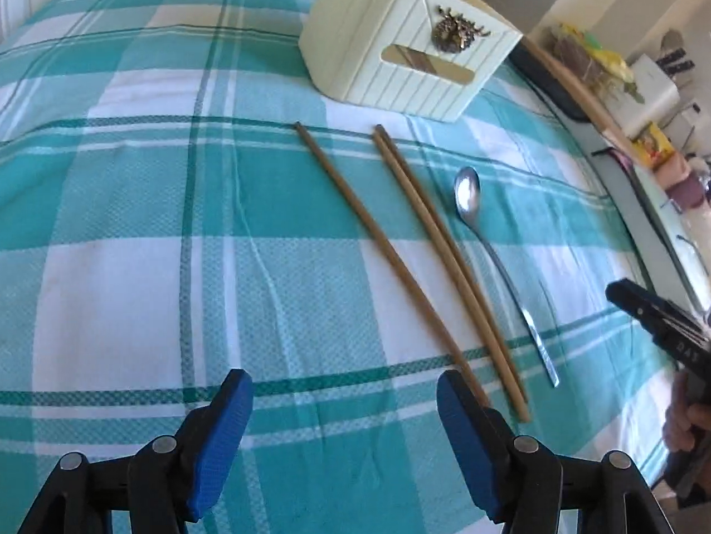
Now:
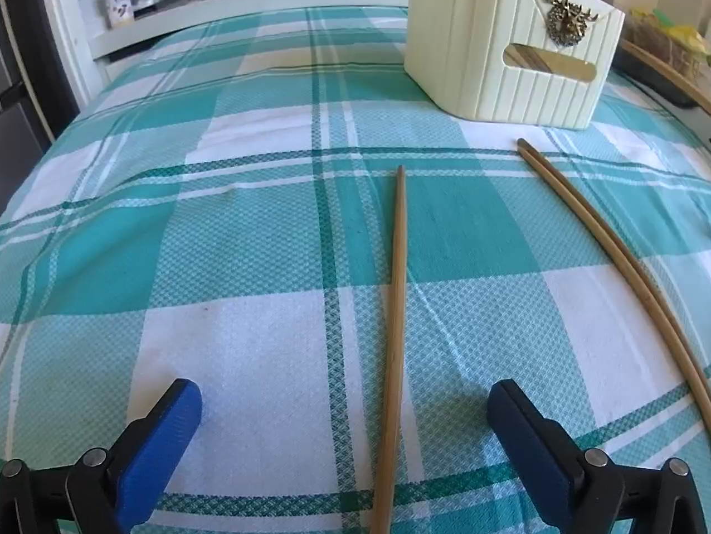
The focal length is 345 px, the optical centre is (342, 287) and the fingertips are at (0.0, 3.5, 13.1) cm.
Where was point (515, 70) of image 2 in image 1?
[390, 66]
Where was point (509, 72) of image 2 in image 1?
[384, 67]
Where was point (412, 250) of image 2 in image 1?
[255, 211]
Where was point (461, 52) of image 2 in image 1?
[343, 44]
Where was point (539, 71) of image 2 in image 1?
[415, 69]
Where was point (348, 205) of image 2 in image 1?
[211, 169]
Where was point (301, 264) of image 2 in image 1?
[168, 215]
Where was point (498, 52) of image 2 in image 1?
[378, 49]
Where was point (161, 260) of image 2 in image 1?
[61, 205]
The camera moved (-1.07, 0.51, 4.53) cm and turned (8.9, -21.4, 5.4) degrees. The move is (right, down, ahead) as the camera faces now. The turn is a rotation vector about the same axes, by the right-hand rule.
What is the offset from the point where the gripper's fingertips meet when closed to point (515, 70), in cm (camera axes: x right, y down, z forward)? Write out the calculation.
In image 1: (390, 66)
Lens distortion: too large to triangulate
Depth by eye ≈ 18.2 cm
Right of the camera ≈ 12.0 cm
Down from the camera ≈ -15.0 cm
From the fingertips = (right, down, depth) - fingertips = (12.0, -15.0, 18.2) - (0.0, 3.5, 13.1) = (12.0, -18.5, 5.1) cm
Would the fingertips close on that exact spot? no
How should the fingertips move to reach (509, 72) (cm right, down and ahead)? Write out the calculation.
In image 1: (384, 67)
Lens distortion: too large to triangulate
Depth by eye ≈ 18.3 cm
Right of the camera ≈ 11.5 cm
Down from the camera ≈ -14.8 cm
From the fingertips = (right, down, depth) - fingertips = (11.5, -14.8, 18.3) - (0.0, 3.5, 13.1) = (11.5, -18.3, 5.2) cm
Would the fingertips close on that exact spot? no
